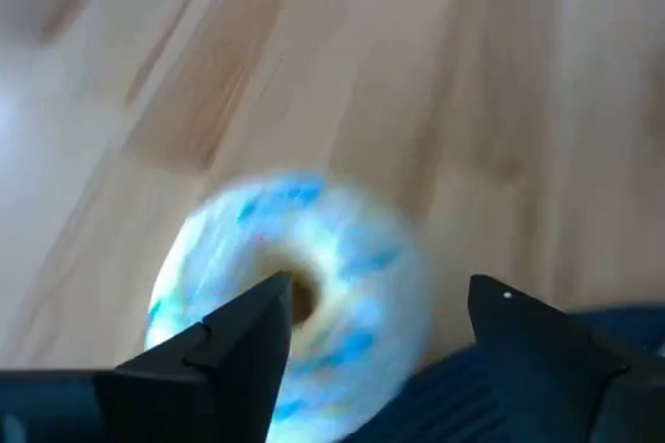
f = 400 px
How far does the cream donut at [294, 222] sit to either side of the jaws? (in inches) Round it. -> Something like 1 in to the left.
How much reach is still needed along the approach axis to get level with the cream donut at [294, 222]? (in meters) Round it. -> I'd say 0.02 m.
